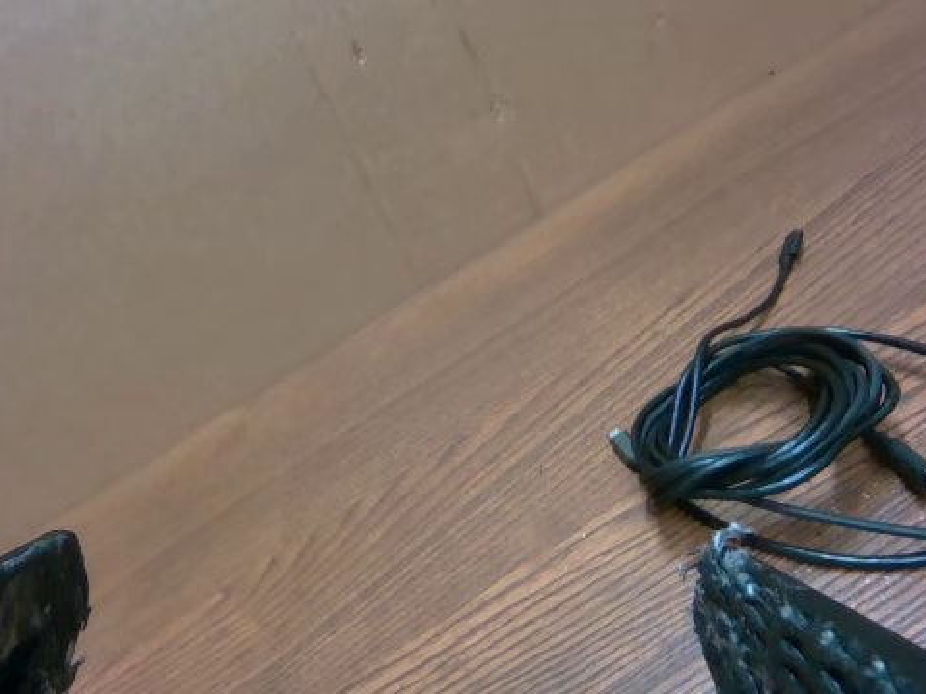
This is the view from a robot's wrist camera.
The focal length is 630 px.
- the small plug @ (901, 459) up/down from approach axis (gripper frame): 77 millimetres down
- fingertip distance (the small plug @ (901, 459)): 254 millimetres
